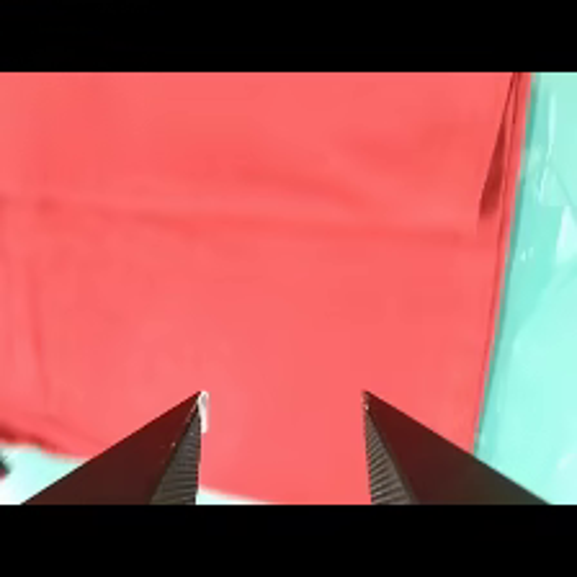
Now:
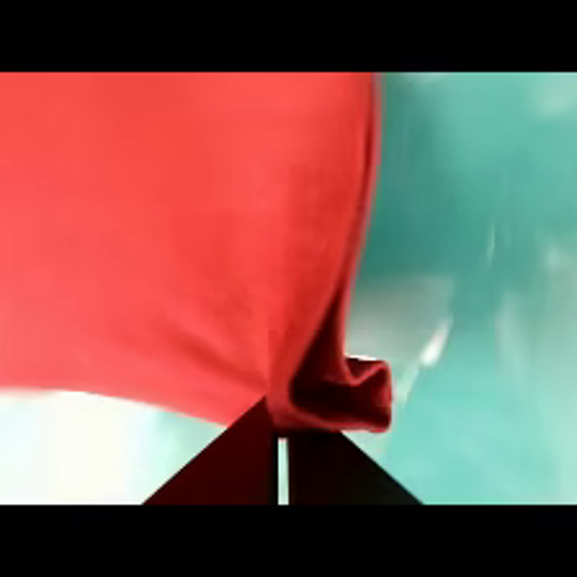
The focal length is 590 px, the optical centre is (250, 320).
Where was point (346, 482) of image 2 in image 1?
on the gripper
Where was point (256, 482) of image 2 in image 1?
on the gripper
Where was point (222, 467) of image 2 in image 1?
on the gripper
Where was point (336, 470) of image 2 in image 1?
on the gripper
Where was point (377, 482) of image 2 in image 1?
on the gripper
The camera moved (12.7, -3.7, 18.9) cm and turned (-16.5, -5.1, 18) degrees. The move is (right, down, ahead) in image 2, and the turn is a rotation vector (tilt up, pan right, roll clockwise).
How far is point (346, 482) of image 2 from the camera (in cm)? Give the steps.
Same point in image 1: it moves with the camera, so can't triangulate
Estimated depth: about 11.3 cm
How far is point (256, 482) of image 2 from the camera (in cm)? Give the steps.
Same point in image 1: it moves with the camera, so can't triangulate
Estimated depth: about 11.0 cm
